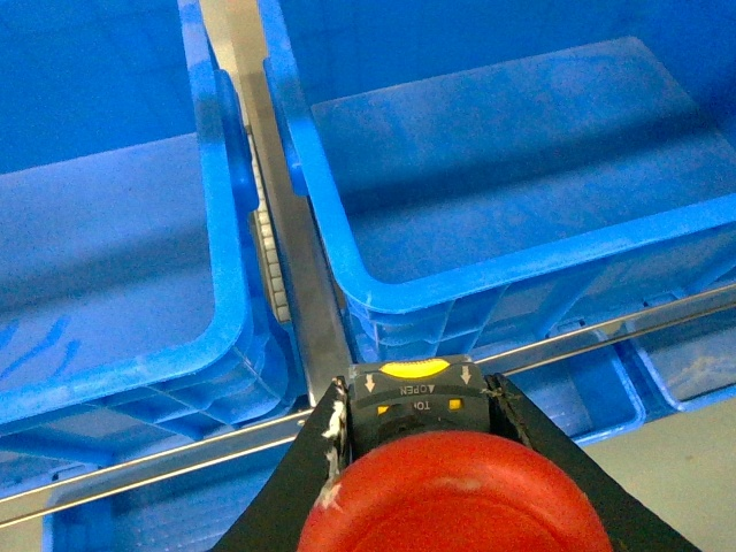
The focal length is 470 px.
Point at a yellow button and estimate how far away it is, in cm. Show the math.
Position in the image: (422, 368)
Edges: (383, 372), (446, 366)
Apparent span = sqrt((446 - 383)**2 + (372 - 366)**2) = 63 px
Physical span ~ 1.2 cm
Depth = focal length * physical span / apparent span = 470 * 1.2 / 63 = 9.0 cm
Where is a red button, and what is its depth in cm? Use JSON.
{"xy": [443, 491], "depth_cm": 6.1}
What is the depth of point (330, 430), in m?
0.07
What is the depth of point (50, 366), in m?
0.37
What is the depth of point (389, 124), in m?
0.47
